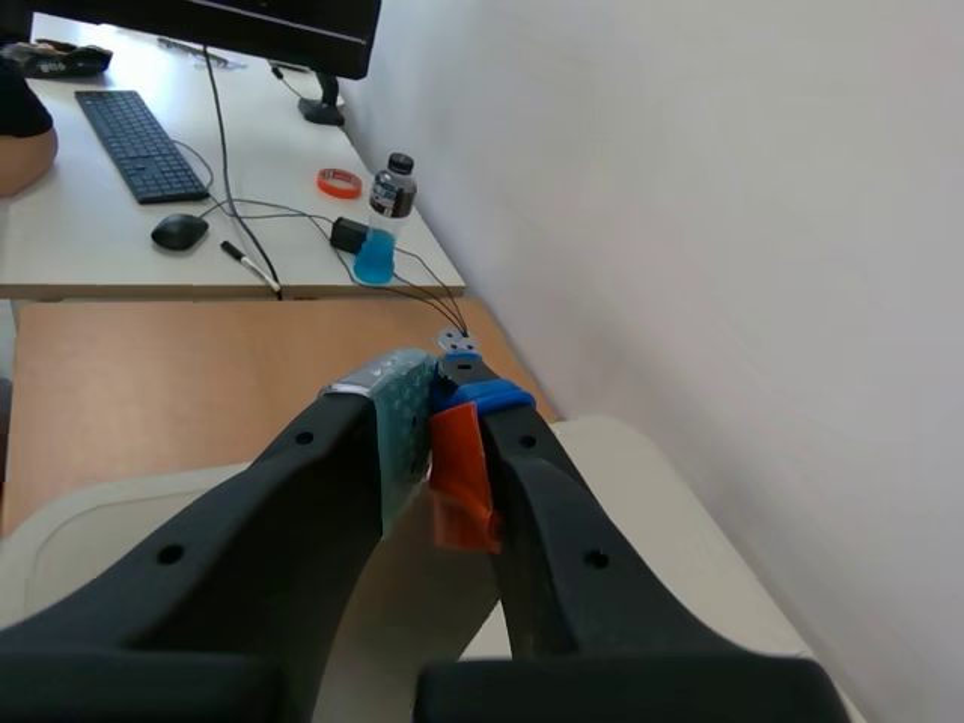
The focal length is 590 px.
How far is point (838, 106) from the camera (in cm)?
55.6
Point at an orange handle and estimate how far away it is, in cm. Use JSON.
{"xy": [460, 481], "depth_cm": 10.6}
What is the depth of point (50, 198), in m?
0.90
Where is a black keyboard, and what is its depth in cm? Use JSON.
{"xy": [140, 143], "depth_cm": 106.0}
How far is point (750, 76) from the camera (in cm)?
62.7
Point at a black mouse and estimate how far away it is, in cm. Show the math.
Location: (178, 232)
Endpoints: (164, 217), (192, 245)
Size in the image = sqrt((192 - 164)^2 + (245 - 217)^2) = 40 px
True size ≈ 6.0 cm
Depth = focal length * true size / size in the image = 590 * 6.0 / 40 = 88.5 cm
